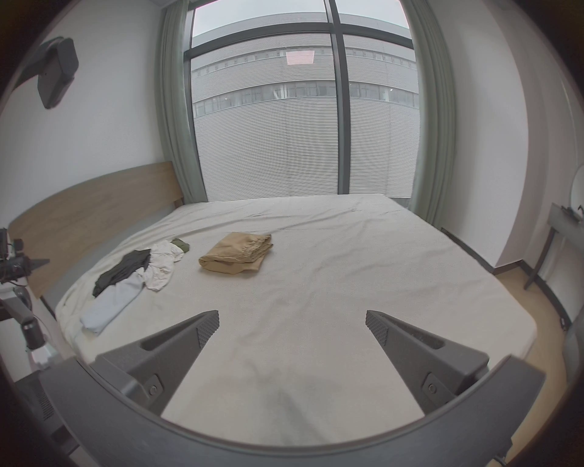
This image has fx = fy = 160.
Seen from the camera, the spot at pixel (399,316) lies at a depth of 31 cm.
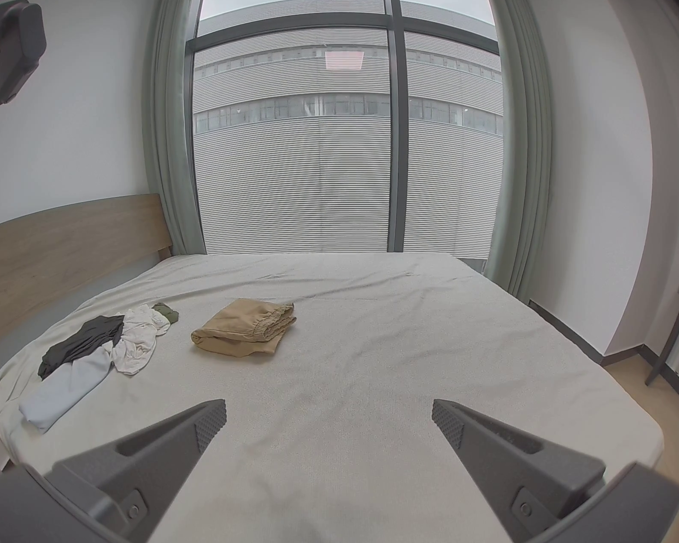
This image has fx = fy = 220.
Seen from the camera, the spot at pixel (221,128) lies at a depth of 127 cm.
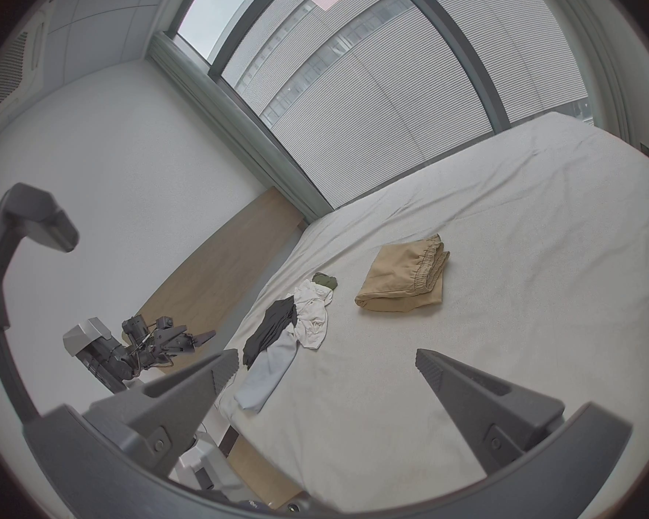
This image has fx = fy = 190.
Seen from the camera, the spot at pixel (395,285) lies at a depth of 44 cm.
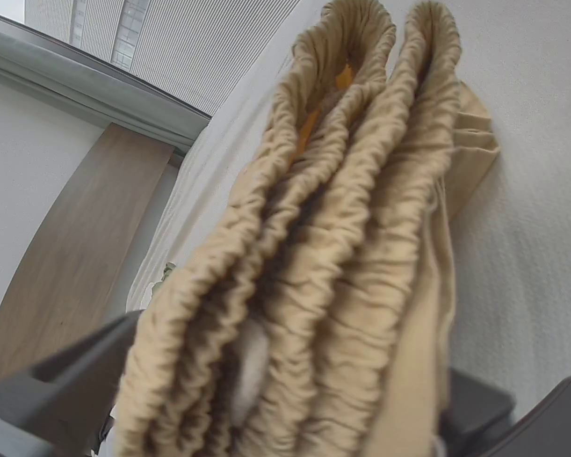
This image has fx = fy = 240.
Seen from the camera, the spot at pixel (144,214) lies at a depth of 97 cm.
